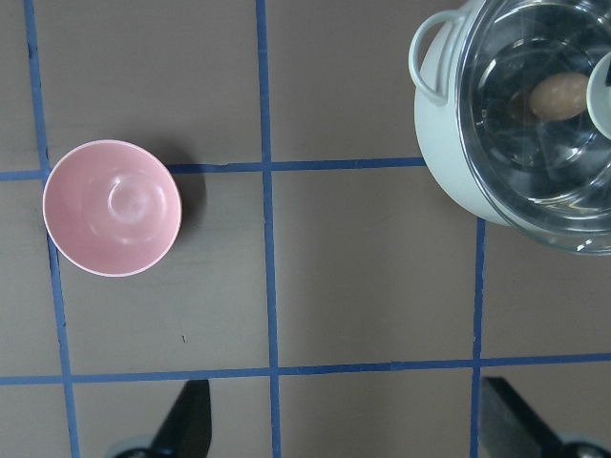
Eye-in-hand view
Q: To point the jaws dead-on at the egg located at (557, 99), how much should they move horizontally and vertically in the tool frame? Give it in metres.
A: right by 0.221 / up by 0.153
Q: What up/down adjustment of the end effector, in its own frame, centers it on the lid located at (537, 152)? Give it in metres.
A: up by 0.106
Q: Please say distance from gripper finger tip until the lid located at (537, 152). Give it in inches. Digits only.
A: 15.3
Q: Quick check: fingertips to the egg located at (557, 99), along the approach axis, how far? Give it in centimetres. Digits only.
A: 26.9
